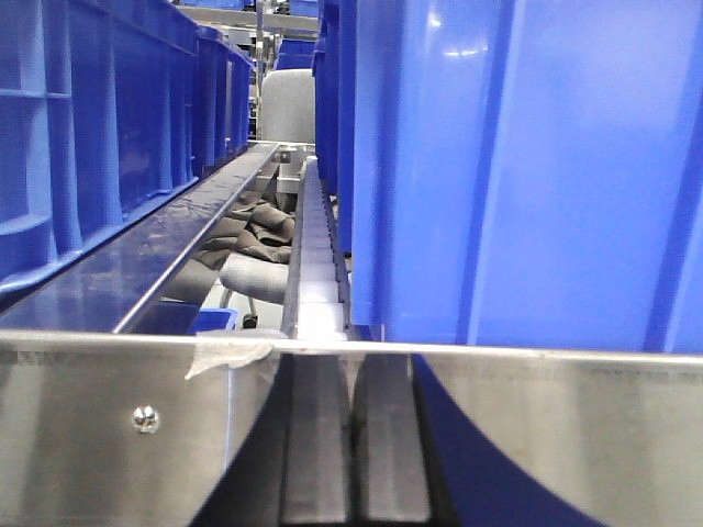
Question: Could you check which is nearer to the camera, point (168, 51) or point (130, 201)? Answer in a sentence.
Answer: Looking at point (168, 51) and point (130, 201), what sits nearer the lens is point (130, 201).

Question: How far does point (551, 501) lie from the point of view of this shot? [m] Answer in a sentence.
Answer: Along the camera's viewing axis, point (551, 501) is 0.067 meters out.

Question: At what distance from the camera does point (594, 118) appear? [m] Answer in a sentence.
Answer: Along the camera's viewing axis, point (594, 118) is 0.181 meters out.

